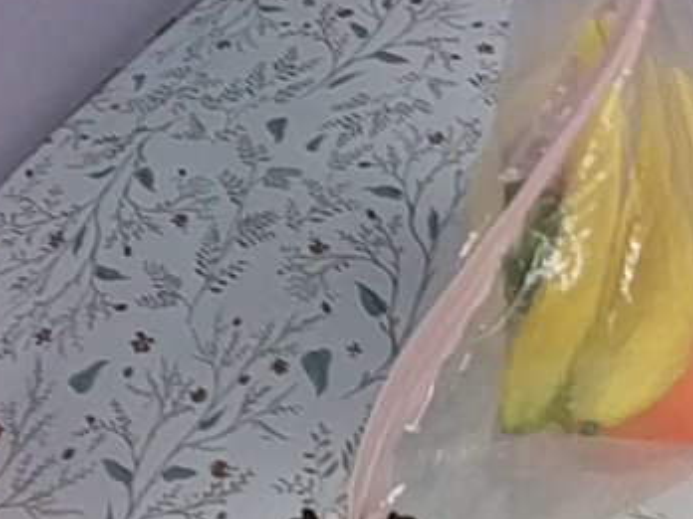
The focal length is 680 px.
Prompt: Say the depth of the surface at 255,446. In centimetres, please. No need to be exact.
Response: Roughly 40 centimetres.

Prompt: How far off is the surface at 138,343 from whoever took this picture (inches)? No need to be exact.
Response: 18 inches from the camera.

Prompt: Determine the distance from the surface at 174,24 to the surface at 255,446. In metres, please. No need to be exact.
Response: Roughly 0.49 metres in a straight line.

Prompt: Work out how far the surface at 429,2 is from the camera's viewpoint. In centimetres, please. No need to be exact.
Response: The camera is 65 centimetres from the surface at 429,2.

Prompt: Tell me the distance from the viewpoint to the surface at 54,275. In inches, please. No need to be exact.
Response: Its depth is about 19 inches.

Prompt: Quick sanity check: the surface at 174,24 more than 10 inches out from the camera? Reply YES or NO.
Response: YES

